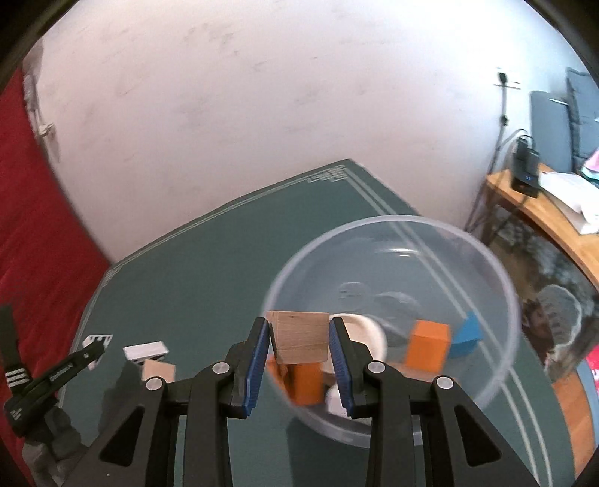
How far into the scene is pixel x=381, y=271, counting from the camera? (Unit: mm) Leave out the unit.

234

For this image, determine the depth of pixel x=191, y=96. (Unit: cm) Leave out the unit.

36.2

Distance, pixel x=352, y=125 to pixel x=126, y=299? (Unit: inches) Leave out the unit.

24.2

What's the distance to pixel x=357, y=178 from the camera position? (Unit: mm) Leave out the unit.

404

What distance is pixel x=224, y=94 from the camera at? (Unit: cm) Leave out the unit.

37.3

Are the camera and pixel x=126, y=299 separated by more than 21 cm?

yes

